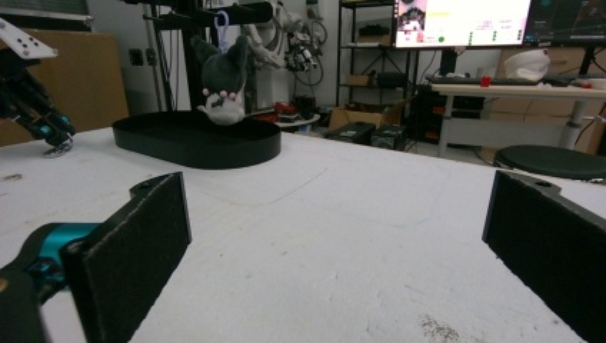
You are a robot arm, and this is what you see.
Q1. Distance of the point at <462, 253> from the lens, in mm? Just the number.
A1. 224

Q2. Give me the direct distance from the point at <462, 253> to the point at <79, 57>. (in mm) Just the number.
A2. 2312

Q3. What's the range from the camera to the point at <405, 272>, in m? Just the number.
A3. 0.206

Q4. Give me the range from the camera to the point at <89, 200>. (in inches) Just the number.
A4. 12.1

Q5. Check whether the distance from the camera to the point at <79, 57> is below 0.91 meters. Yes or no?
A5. No

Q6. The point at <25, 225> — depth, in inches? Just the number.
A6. 10.4

